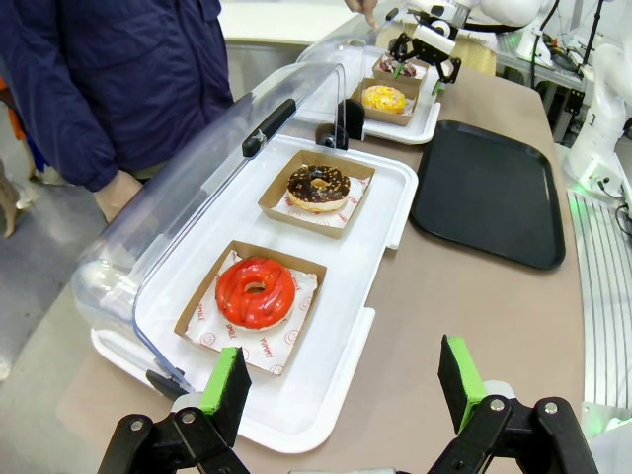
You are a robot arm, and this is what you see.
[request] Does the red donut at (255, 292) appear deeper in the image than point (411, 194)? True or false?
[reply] false
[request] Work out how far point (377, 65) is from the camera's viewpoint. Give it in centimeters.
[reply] 82.5 centimeters
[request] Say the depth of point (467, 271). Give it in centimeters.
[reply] 45.7 centimeters
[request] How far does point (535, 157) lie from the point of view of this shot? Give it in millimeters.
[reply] 640 millimeters
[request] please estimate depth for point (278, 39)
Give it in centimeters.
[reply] 108.5 centimeters
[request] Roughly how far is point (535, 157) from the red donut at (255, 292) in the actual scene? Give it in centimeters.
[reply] 62.7 centimeters
